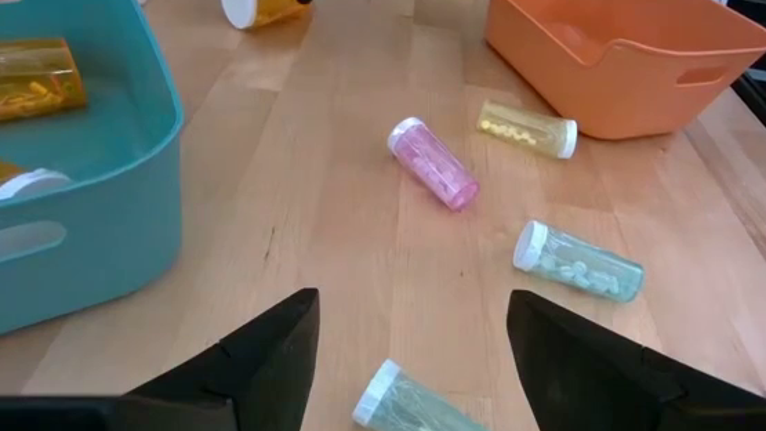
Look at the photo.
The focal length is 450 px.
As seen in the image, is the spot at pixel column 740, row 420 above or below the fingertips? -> Below.
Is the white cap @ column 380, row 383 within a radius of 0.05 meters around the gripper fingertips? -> No.
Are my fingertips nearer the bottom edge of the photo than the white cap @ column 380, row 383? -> No.
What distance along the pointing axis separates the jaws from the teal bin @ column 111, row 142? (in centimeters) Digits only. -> 17.8
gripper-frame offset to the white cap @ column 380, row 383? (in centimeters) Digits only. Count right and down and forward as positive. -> [-0.8, 6.0, 5.0]
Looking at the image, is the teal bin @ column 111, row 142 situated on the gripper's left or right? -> left
